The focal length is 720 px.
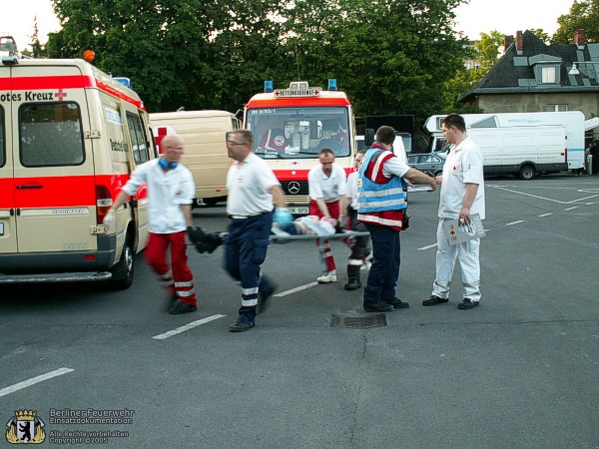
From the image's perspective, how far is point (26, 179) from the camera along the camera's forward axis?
300 inches

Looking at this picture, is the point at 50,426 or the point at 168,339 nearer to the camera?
the point at 50,426

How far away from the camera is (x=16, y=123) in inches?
303

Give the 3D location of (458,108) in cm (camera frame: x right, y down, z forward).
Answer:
(1243, -908, 5634)

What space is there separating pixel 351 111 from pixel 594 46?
4849 centimetres

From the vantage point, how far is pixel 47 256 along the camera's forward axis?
761cm

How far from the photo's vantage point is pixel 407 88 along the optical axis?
42500 mm

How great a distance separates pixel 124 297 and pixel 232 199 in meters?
2.42

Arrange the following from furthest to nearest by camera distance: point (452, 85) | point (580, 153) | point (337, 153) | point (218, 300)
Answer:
point (452, 85), point (580, 153), point (337, 153), point (218, 300)

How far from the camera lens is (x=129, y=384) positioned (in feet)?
17.0

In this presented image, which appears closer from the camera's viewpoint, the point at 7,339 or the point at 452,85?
the point at 7,339

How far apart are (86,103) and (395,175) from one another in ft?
11.0

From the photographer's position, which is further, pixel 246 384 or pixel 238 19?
pixel 238 19

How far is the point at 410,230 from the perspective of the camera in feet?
48.4

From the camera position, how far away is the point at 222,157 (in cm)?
1844

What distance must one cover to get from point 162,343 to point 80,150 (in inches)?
99.9

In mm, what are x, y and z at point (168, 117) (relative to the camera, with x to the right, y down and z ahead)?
(-3424, -2799, 18828)

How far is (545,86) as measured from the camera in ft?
174

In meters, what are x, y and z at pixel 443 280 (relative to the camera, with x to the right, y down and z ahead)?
(1.54, 0.60, 7.71)

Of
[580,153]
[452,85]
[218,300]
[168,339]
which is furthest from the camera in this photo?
[452,85]

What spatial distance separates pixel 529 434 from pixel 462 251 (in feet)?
11.5

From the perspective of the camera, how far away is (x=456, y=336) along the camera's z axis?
21.0 ft

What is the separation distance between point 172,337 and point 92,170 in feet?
7.22
